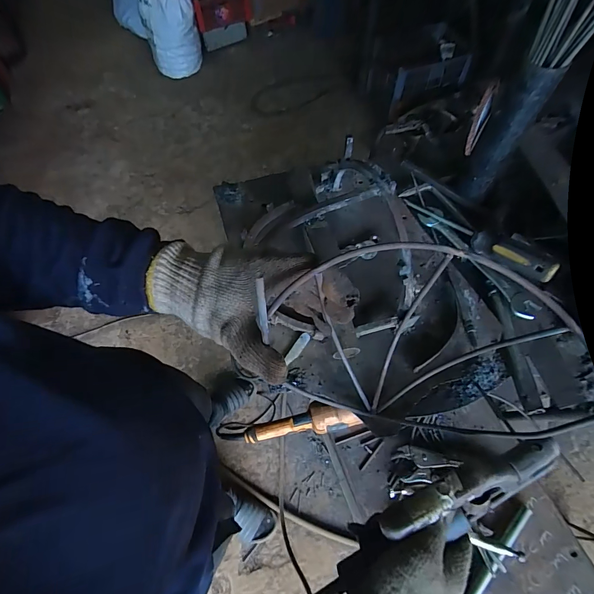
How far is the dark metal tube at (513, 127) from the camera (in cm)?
47.5
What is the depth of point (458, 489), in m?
0.296
